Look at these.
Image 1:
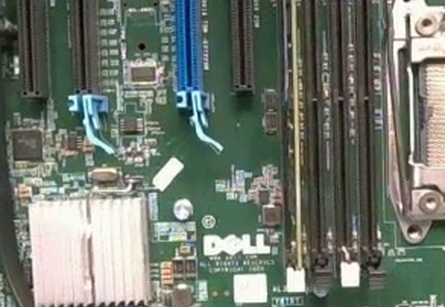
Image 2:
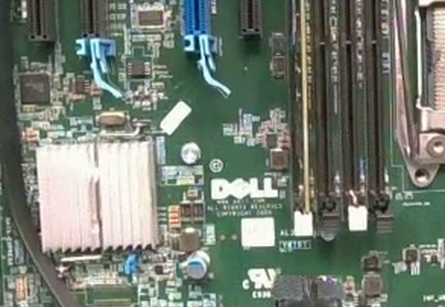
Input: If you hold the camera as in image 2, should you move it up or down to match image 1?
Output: up
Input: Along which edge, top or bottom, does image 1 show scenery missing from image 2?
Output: top
